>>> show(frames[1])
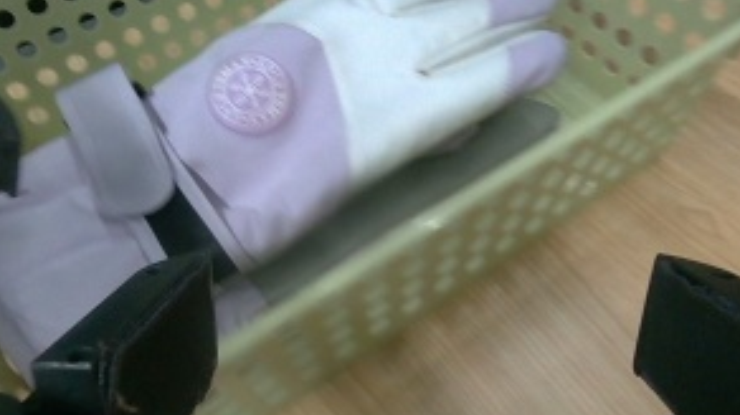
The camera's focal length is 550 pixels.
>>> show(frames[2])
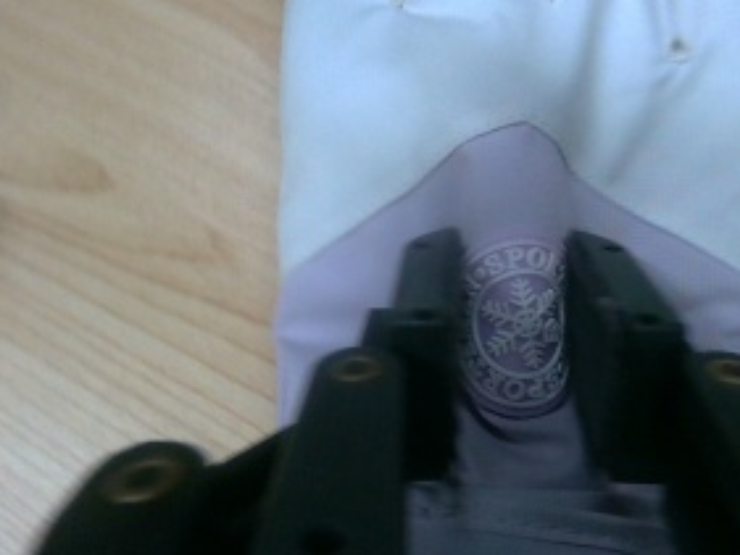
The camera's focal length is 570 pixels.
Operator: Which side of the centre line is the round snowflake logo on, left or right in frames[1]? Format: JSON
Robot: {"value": "left"}
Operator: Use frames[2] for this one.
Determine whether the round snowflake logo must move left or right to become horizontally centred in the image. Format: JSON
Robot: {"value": "left"}
